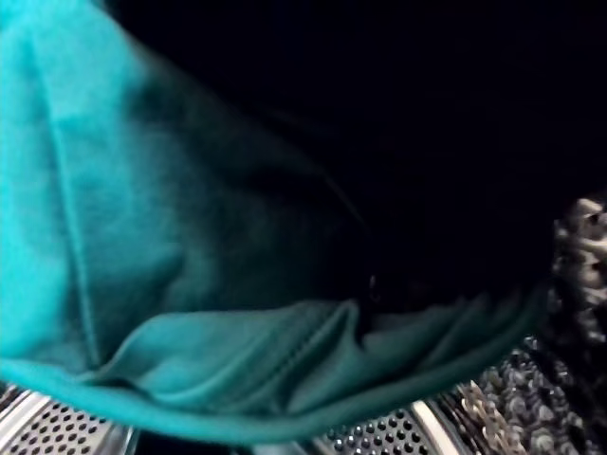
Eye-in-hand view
Q: The point at (x=116, y=59) — depth?
a) 18 mm
b) 34 mm
c) 10 mm
d) 61 mm
A: d
Q: Please tell me the depth of the point at (x=208, y=103) as seen from the camera.
a) 67 mm
b) 136 mm
c) 194 mm
d) 96 mm
A: a
Q: What is the depth value of the point at (x=90, y=85)?
a) 227 mm
b) 63 mm
c) 119 mm
d) 33 mm
A: b
Q: How far is the point at (x=222, y=409) away from the point at (x=281, y=372)?
A: 15 mm
